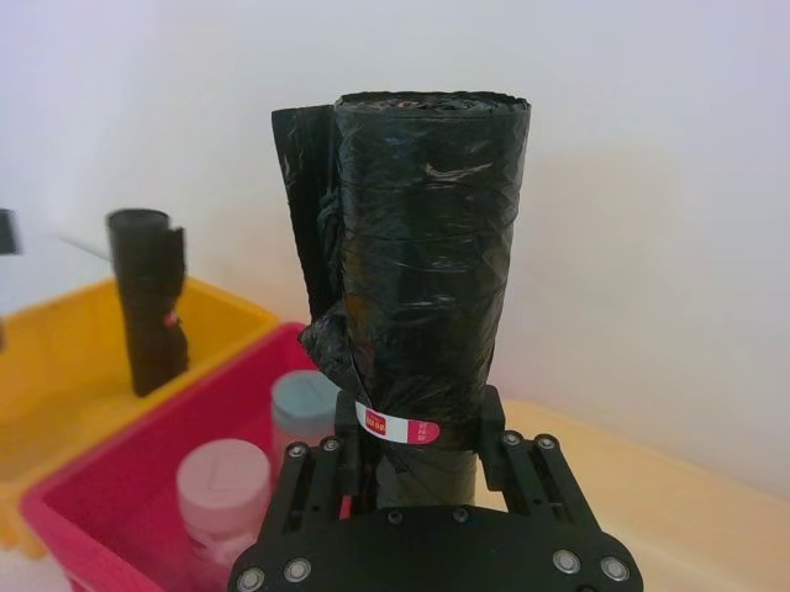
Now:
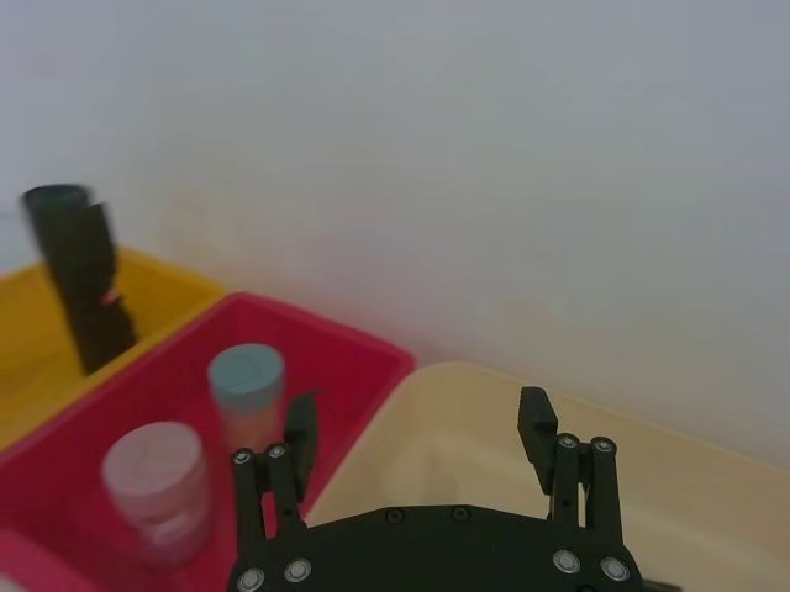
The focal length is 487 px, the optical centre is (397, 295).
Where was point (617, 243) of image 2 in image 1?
[762, 340]
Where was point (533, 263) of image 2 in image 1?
[666, 349]
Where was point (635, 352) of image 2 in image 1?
[770, 455]
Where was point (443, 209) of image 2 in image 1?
[578, 287]
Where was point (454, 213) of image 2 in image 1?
[589, 292]
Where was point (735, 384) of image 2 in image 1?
out of view
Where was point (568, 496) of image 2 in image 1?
on the gripper
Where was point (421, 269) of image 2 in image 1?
[543, 342]
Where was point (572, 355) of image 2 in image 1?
[695, 449]
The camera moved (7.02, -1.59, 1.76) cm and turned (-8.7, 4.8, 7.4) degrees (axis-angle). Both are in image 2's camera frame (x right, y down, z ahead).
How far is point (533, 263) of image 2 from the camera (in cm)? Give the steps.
In image 1: (666, 349)
Lens distortion: small
With the camera's turn undone = (666, 349) rotated by (8.7, -4.8, -7.4) degrees = (615, 243)
Parallax in x = 615 − 533 = 82 px
Pixels from centre = 615 − 397 = 218 px
Depth = (focal length × move right − pixels from centre × move ahead) / parallax = (487 × 7.02 − 218 × 1.76) / 82 = (3418.74 − 383.68) / 82 = 3035.06 / 82 = 37.0 cm
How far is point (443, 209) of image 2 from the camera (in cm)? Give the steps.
In image 1: (578, 287)
Lens distortion: small
With the camera's turn undone = (578, 287) rotated by (8.7, -4.8, -7.4) degrees = (528, 193)
Parallax in x = 528 − 443 = 85 px
Pixels from centre = 528 − 397 = 131 px
Depth = (focal length × move right − pixels from centre × move ahead) / parallax = (487 × 7.02 − 131 × 1.76) / 85 = (3418.74 − 230.56) / 85 = 3188.18 / 85 = 37.5 cm
